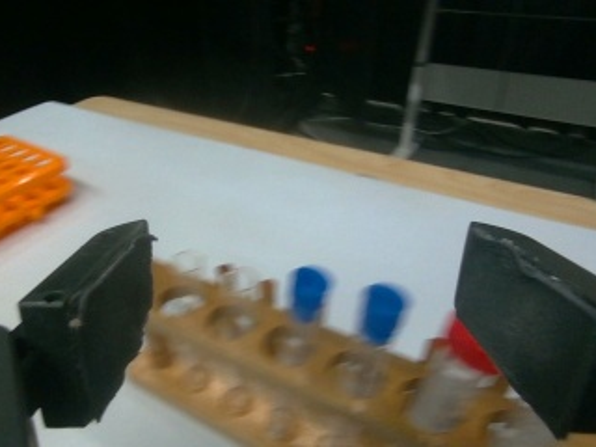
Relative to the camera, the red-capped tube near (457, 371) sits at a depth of 13.0 cm.
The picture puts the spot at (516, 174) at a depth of 170.1 cm.
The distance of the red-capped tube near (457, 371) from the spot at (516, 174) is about 179.2 cm.
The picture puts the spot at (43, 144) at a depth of 52.2 cm.
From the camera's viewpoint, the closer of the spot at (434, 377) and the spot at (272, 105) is the spot at (434, 377).
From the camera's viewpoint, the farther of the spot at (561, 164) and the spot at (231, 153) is the spot at (561, 164).
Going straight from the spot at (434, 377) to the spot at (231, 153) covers 40.8 cm.
